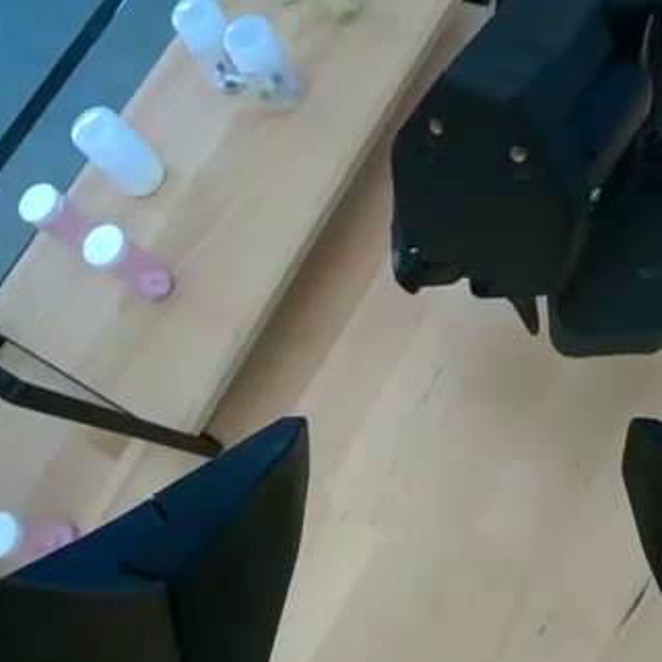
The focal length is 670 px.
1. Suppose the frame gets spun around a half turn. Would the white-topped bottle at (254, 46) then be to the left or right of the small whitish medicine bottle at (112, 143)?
left
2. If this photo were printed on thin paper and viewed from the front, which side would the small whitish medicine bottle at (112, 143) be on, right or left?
left
